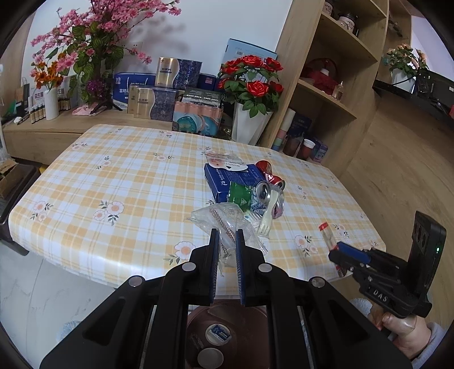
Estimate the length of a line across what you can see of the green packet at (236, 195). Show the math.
Actual size ≈ 5.1 cm
Opposite edges: (228, 194), (251, 199)
Size in pixels = √((251 - 228)² + (199 - 194)²) = 24 px
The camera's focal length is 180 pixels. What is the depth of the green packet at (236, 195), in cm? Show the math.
Depth = focal length × actual size / size in pixels = 180 × 5.1 / 24 = 38.2 cm
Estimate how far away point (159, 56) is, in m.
0.728
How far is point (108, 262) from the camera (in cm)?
22.2
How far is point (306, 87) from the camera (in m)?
0.589
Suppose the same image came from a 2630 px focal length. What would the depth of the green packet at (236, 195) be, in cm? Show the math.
Depth = focal length × actual size / size in pixels = 2630 × 5.1 / 24 = 558.9 cm
